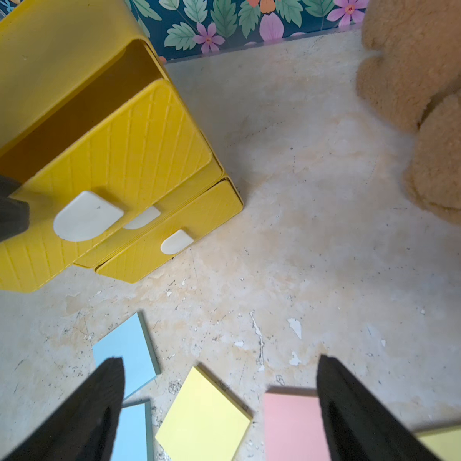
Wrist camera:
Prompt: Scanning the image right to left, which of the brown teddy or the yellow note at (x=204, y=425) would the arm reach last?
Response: the yellow note

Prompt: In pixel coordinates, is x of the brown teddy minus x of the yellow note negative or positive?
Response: positive

